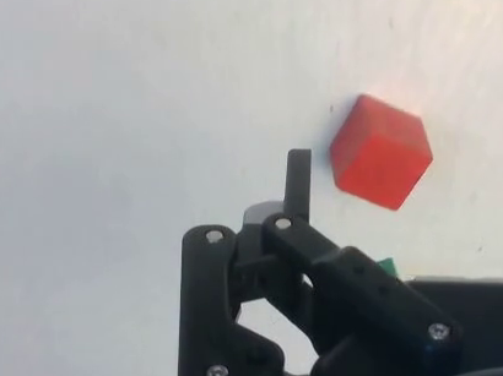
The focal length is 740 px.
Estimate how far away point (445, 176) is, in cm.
55.7
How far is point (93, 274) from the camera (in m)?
0.592
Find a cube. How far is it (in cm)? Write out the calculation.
Pixel: (380, 154)
Edge pixels: (362, 197), (399, 110)
Span in the image = √((399 - 362)² + (197 - 110)²) = 95 px
Actual span ≈ 6.5 cm
Distance from the camera = focal length × actual span / span in the image = 740 × 6.5 / 95 = 50.6 cm
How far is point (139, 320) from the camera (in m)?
0.630
